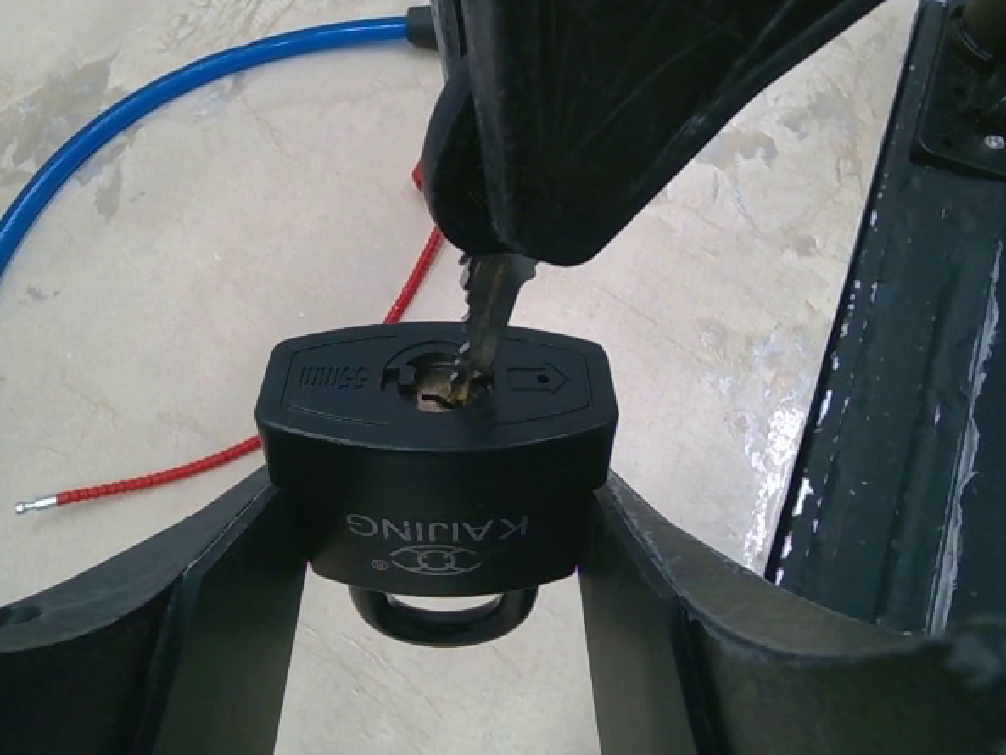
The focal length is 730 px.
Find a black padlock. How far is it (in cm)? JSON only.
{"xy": [438, 491], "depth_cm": 11.1}
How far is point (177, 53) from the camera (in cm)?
43.3
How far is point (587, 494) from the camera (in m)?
0.121
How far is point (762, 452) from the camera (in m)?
0.326
